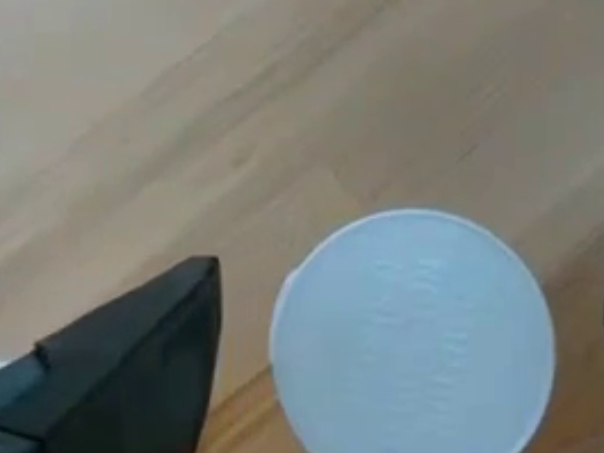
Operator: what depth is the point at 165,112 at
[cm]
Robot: It's 19.7 cm away.
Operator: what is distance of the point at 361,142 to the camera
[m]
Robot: Depth: 0.190 m.
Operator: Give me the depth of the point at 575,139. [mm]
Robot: The point at 575,139 sits about 183 mm away.
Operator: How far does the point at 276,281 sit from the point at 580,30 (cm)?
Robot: Looks like 10.2 cm.
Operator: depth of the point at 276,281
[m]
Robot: Somewhere near 0.191 m.
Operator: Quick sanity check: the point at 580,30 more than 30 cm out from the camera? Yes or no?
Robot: No
